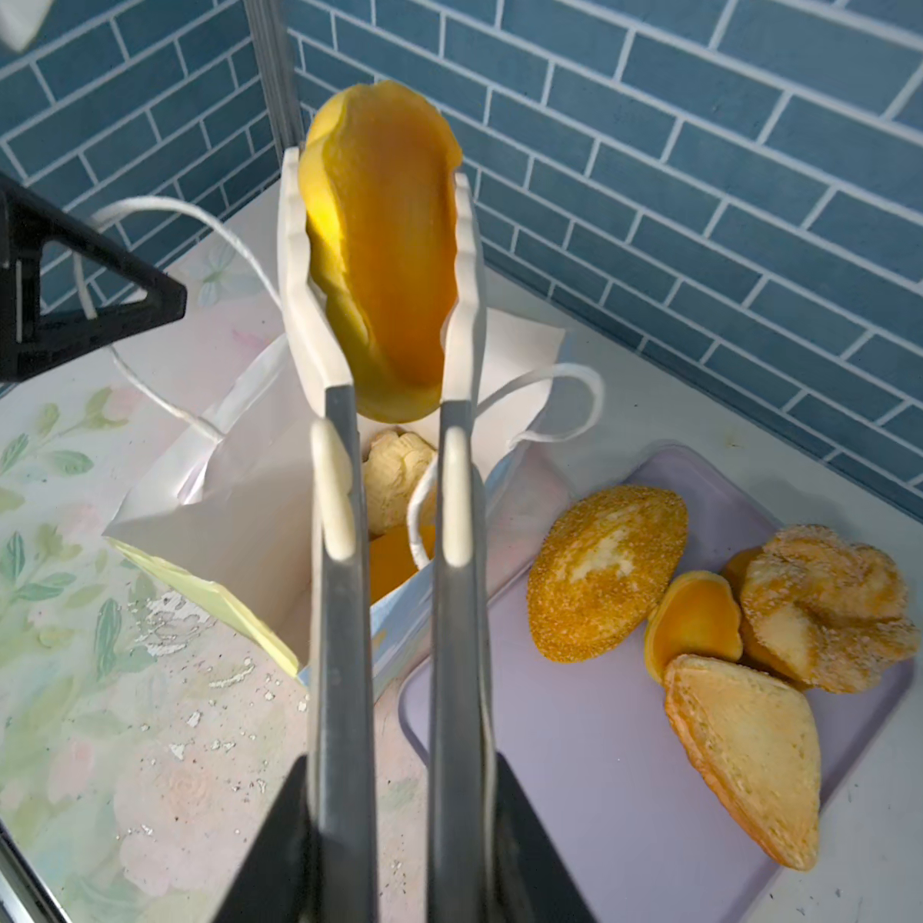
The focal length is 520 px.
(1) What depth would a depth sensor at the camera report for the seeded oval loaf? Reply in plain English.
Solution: I'd say 419 mm.
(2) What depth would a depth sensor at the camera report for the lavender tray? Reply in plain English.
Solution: I'd say 425 mm.
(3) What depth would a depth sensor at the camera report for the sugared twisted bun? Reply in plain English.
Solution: I'd say 405 mm.
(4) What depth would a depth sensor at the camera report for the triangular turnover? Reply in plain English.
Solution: I'd say 383 mm.
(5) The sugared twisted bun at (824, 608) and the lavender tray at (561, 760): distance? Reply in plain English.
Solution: Around 233 mm.
